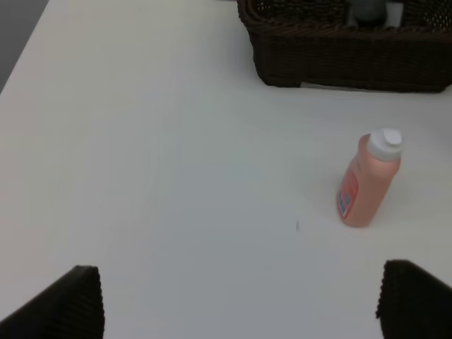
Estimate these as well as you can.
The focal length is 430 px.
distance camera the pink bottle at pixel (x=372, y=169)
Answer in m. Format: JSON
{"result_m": 0.342}
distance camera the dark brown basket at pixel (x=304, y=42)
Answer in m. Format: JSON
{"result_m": 0.461}
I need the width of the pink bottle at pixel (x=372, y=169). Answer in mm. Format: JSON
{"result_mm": 38}
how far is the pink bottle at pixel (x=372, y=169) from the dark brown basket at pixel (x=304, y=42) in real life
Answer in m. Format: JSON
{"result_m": 0.185}
